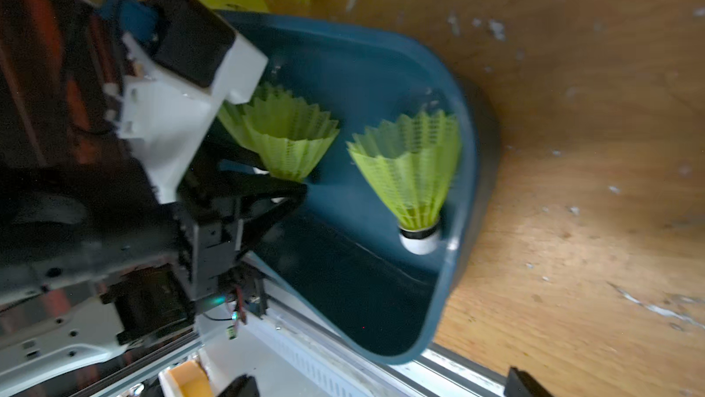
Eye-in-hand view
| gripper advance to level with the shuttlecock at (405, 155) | 0.07 metres |
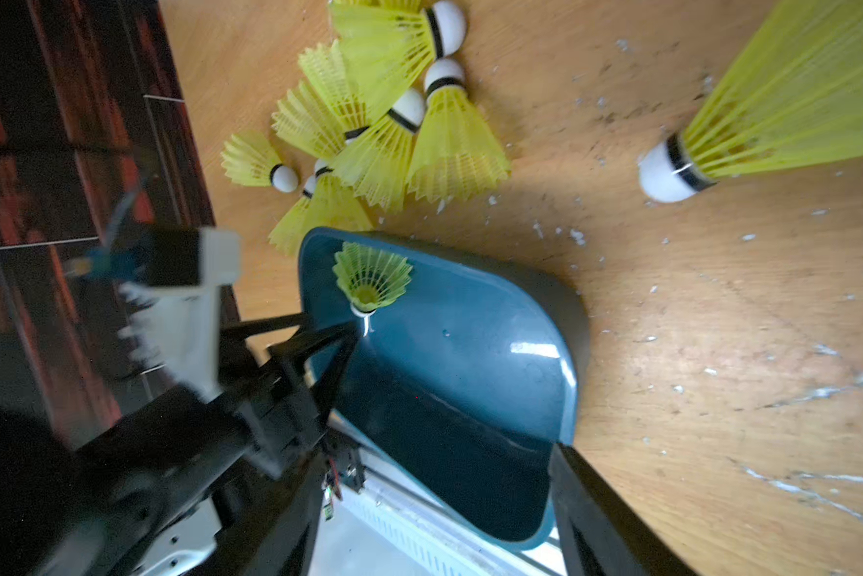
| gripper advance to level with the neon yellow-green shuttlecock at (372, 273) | 0.19 metres |
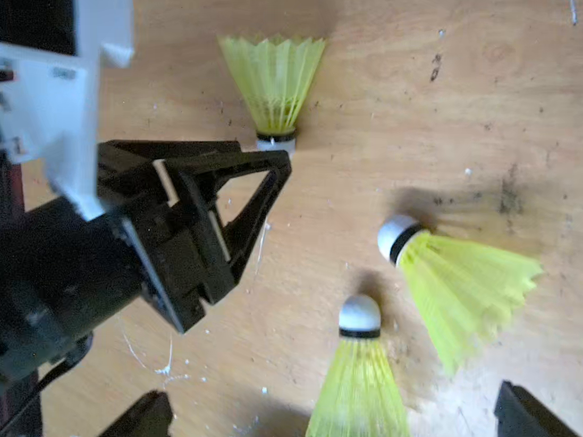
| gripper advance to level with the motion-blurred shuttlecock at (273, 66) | 0.17 metres |
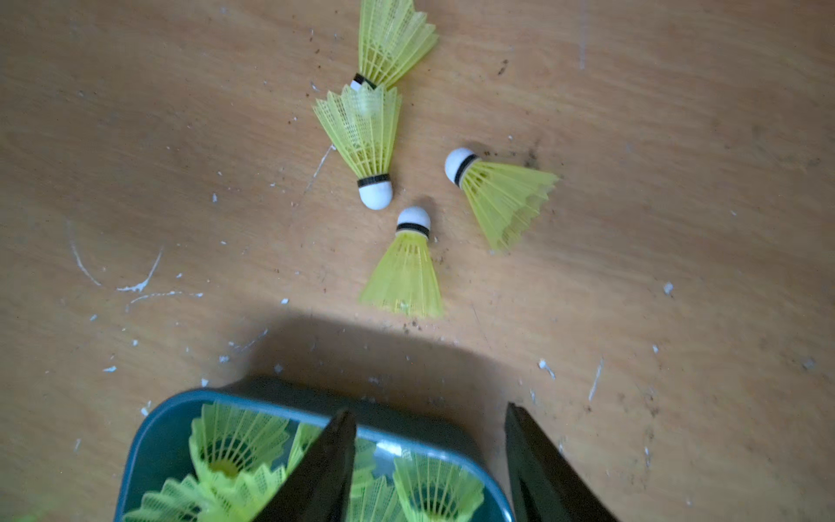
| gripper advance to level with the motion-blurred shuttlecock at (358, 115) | 0.18 metres |
